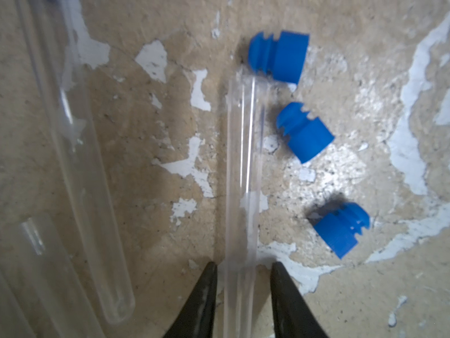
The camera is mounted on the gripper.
### how far left-right is the test tube at 43,255 relative to the hand
Report lengths in cm.
10.9 centimeters left

### Distance of the blue stopper at 273,57 from the gripper fingertips? Report lengths in cm.
9.2 centimeters

### Tell me the up/down offset of the test tube at 43,255 relative to the end effector's line of sight in the wrist image. Report lengths in cm.
0.2 centimeters up

### Tell me the along-axis distance from the gripper's tips to the test tube at 43,255. Report lengths in cm.
0.9 centimeters

